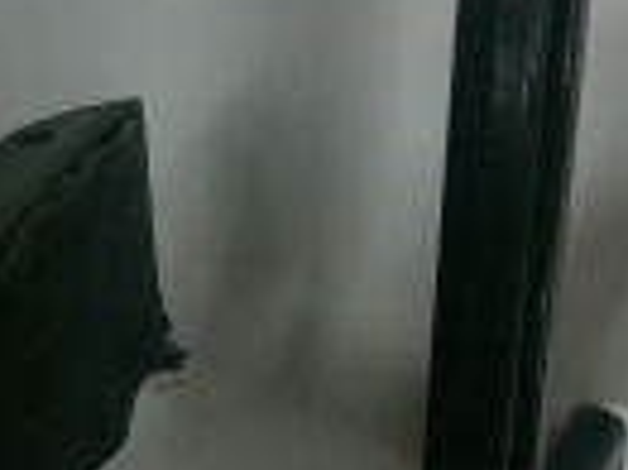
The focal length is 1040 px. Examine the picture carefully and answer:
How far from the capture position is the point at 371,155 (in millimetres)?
120

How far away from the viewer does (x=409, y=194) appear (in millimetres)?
121

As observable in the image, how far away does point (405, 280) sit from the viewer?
124mm

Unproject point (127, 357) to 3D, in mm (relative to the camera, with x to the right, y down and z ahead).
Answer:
(-16, 10, 95)

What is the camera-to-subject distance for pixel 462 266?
7.6 centimetres

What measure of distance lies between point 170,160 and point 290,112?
15 millimetres

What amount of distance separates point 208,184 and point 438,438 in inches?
2.01

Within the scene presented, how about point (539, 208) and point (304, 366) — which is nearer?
point (539, 208)

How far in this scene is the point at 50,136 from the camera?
95mm

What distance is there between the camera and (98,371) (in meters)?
0.090

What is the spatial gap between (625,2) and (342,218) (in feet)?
0.134

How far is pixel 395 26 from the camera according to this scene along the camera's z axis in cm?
11.5

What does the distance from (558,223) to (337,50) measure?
0.046 meters

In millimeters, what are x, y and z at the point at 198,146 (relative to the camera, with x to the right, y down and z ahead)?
(-13, -10, 121)

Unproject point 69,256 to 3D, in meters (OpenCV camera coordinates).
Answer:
(-0.018, 0.001, 0.084)

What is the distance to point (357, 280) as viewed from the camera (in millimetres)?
125

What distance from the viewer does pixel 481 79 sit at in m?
0.072

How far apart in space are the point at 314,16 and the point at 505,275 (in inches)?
1.96
